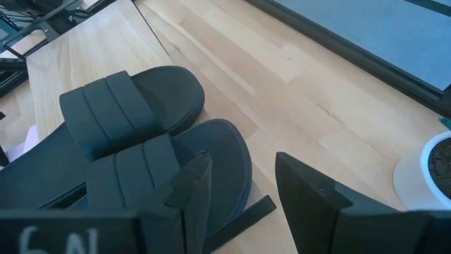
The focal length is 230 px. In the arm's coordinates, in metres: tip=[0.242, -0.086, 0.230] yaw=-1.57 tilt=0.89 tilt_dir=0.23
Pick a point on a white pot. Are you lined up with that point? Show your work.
White pot: at (420, 195)
Where the gripper would land if it went straight down: (280, 222)
Offset right in the image: about 0.159 m
Offset up in the image: about 0.019 m
Image right, in the arm's axes = (cos(yaw), sin(yaw)) = (cos(-1.57), sin(-1.57)) = (0.001, -1.000)
Image up, in the arm's axes = (-sin(yaw), cos(yaw)) = (1.000, 0.001)
Move = offset right * image right + offset up * image up = 0.159 * (0.001, -1.000) + 0.019 * (1.000, 0.001) = (0.019, -0.159) m
Target = tip + move = (0.242, -0.086) + (0.019, -0.159) = (0.261, -0.245) m
Length of the move = sqrt(0.019^2 + (-0.159)^2) = 0.160 m
Lined up (within 0.02 m)? 0.160 >= 0.02, so no
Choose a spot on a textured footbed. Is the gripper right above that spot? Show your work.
Textured footbed: at (44, 173)
Where the gripper would land if it went straight down: (280, 222)
Offset right in the image: about -0.223 m
Offset up in the image: about 0.032 m
Image right, in the arm's axes = (cos(yaw), sin(yaw)) = (cos(-1.57), sin(-1.57)) = (0.001, -1.000)
Image up, in the arm's axes = (-sin(yaw), cos(yaw)) = (1.000, 0.001)
Move = offset right * image right + offset up * image up = -0.223 * (0.001, -1.000) + 0.032 * (1.000, 0.001) = (0.032, 0.223) m
Target = tip + move = (0.242, -0.086) + (0.032, 0.223) = (0.274, 0.137) m
Length of the move = sqrt(0.032^2 + 0.223^2) = 0.225 m
Lined up (within 0.02 m)? 0.225 >= 0.02, so no
